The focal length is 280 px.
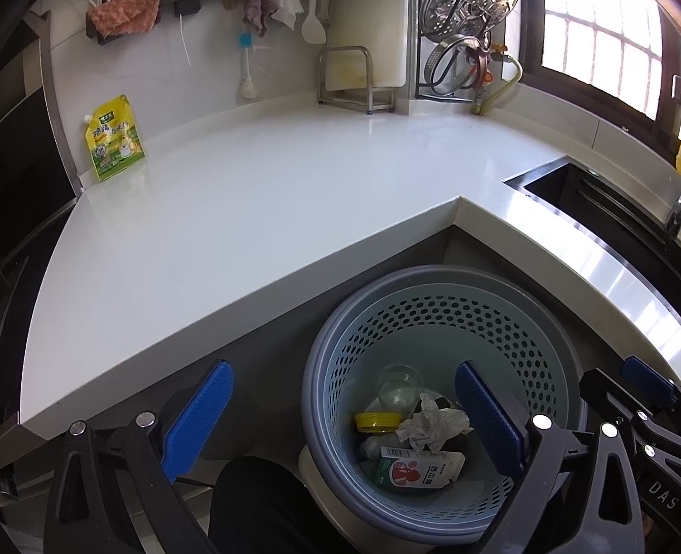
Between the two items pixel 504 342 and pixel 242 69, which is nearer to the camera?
pixel 504 342

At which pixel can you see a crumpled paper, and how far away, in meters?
(428, 427), 0.323 meters

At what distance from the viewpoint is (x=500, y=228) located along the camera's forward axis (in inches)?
9.49

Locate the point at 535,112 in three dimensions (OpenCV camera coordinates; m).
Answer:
(0.537, -0.462, 0.527)

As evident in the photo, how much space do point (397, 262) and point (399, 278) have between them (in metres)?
0.016

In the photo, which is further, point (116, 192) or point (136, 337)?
point (116, 192)

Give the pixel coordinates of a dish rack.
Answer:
[358,85]

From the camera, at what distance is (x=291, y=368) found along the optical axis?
27.7 centimetres

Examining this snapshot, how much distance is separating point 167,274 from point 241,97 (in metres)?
0.586

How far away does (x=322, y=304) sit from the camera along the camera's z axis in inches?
9.73

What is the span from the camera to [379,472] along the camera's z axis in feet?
0.955

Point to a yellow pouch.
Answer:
(113,139)

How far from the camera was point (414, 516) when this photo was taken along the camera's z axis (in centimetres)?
14.2

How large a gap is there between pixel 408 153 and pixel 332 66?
1.426 feet

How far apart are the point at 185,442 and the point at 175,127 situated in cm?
68.8

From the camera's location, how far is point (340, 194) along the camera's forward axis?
267 mm

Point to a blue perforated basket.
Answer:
[440,274]

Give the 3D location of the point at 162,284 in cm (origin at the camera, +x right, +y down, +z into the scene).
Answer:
(-13.9, 0.5, 18.4)

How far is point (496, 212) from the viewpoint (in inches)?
9.62

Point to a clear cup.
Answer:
(400, 384)

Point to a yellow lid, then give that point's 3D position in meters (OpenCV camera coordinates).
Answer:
[377,420], at (0.051, 0.197, 0.343)

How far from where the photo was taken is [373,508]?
0.134 metres

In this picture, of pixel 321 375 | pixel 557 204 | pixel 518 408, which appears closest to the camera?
pixel 518 408
